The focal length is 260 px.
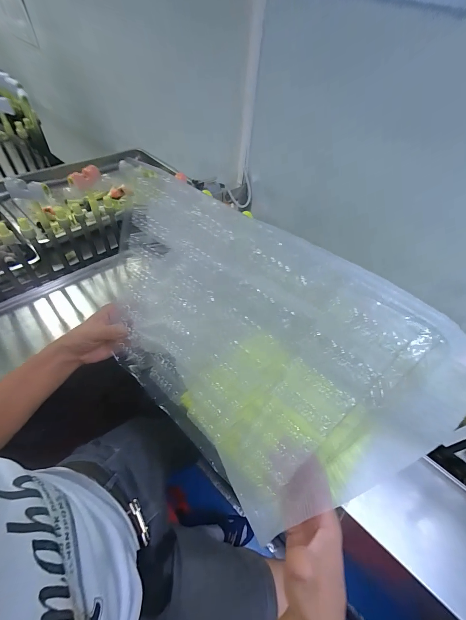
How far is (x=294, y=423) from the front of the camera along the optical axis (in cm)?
24.7

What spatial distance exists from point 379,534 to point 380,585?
2.595 feet

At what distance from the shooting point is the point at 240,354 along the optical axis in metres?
0.274

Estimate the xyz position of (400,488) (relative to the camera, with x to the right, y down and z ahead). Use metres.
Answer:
(0.313, 0.329, 0.456)

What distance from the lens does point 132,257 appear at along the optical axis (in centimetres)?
80.4

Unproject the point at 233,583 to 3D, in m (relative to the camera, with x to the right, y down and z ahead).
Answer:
(0.003, 0.506, 0.473)

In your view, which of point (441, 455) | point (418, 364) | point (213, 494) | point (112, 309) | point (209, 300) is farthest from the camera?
point (213, 494)

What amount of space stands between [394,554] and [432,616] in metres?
0.782

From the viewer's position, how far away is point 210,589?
18.44 inches

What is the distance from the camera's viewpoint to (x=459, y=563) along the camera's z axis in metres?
0.395

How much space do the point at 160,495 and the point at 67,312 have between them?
557 mm

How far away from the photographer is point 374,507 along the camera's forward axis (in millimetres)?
444

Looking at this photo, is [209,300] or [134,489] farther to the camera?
[134,489]

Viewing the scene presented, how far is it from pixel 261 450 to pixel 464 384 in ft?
0.658

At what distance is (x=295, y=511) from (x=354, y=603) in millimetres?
1122

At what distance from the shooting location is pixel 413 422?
0.218 metres

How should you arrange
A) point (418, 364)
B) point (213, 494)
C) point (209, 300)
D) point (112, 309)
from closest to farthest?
point (418, 364)
point (209, 300)
point (112, 309)
point (213, 494)

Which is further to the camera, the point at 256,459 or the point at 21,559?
the point at 256,459

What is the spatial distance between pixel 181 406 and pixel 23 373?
254 millimetres

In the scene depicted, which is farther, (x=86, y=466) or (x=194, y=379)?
(x=86, y=466)

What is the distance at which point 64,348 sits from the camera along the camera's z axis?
42.3 cm

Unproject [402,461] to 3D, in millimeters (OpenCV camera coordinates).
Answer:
(158, 140, 228)

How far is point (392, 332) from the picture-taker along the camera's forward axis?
209mm
